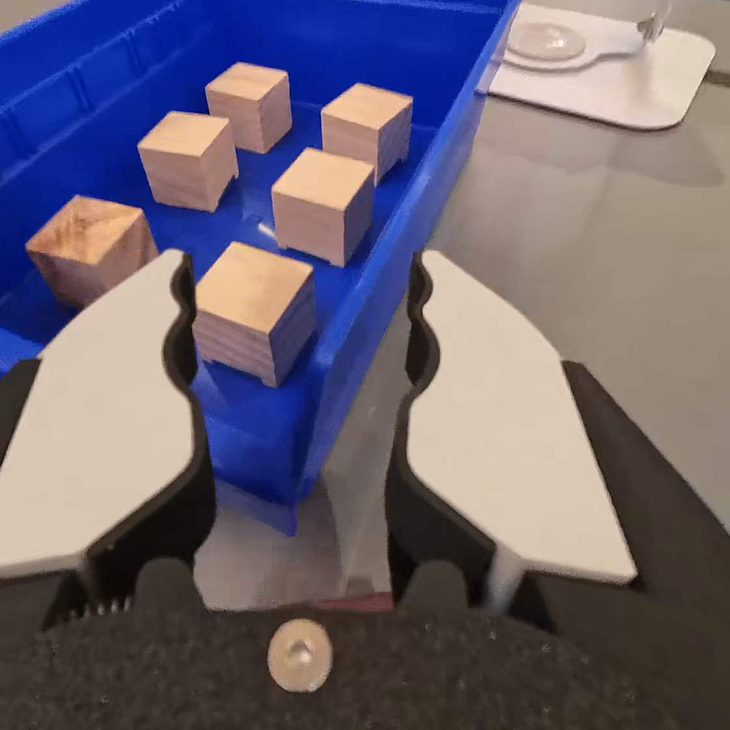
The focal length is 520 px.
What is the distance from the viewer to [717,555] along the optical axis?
0.234ft

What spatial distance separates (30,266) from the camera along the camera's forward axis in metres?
0.250

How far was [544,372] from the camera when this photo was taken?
94 millimetres

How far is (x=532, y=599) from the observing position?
6.7 cm

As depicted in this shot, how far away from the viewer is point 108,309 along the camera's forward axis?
9.6cm

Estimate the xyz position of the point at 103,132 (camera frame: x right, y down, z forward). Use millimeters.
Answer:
(-150, -134, 266)

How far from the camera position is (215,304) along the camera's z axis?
0.196 m

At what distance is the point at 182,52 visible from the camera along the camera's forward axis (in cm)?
30.1

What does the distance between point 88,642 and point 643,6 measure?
0.617 meters

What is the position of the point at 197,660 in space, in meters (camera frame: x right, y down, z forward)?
(-0.016, 0.027, 0.052)

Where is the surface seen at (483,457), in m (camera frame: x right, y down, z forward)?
(0.016, 0.012, 0.079)

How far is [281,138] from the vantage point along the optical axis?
0.330 metres

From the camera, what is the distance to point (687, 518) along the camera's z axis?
0.245 feet
